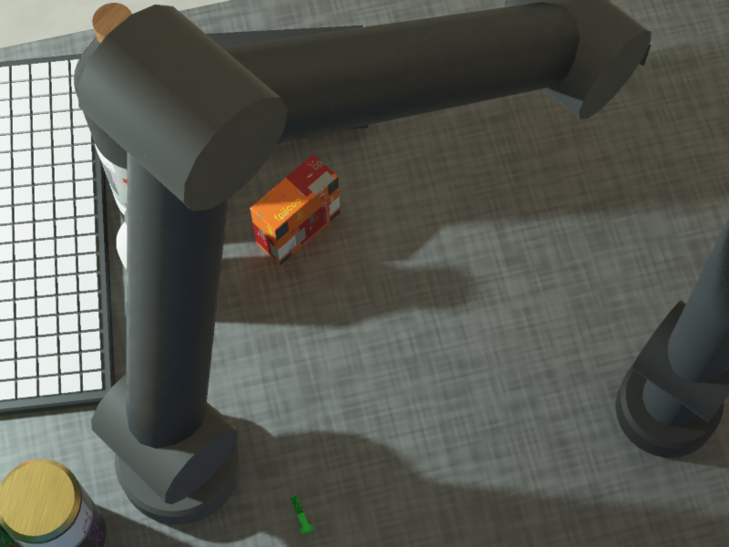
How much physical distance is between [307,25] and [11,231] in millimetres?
355

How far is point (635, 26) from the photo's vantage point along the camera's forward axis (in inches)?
39.82

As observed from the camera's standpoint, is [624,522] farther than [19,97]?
No

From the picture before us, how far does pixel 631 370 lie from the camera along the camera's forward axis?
1.23m

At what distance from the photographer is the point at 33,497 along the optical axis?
1104mm

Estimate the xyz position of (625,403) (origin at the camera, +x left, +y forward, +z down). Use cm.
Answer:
(-22.3, 122.2, 11.1)

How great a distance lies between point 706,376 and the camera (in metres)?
1.09

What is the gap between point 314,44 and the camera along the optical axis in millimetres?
845

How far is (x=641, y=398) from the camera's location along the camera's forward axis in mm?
1223

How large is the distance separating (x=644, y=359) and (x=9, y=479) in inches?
19.87

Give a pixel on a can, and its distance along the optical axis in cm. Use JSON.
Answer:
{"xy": [49, 507], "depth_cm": 110.0}

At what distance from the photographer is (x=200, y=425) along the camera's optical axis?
1107 mm

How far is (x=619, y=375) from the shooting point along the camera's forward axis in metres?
1.27

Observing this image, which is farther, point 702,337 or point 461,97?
point 702,337

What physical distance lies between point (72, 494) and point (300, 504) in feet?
0.68

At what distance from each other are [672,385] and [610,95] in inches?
9.27

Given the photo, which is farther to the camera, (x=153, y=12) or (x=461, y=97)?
(x=461, y=97)

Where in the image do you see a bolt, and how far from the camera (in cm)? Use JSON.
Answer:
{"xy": [302, 516], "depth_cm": 121.2}

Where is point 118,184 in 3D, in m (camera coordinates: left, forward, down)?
(0.209, 1.219, -0.076)
